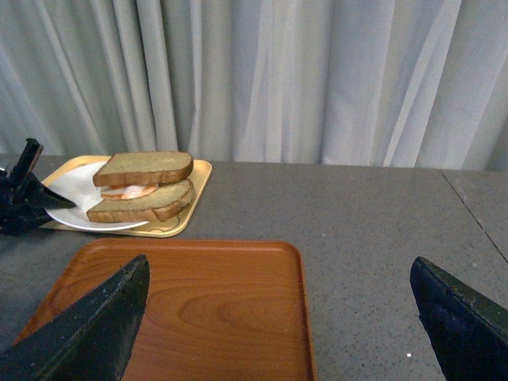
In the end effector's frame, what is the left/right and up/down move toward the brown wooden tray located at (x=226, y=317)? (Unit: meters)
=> 0.040 m to the left and 0.230 m down
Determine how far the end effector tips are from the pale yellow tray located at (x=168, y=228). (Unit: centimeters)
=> 41.3 cm
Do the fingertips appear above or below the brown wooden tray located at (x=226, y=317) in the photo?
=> above
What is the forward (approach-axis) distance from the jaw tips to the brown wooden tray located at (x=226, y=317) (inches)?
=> 6.4 in
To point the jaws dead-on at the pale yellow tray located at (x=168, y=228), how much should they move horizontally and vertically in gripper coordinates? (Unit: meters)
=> 0.141 m to the left and 0.220 m down
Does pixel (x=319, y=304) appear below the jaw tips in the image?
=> yes
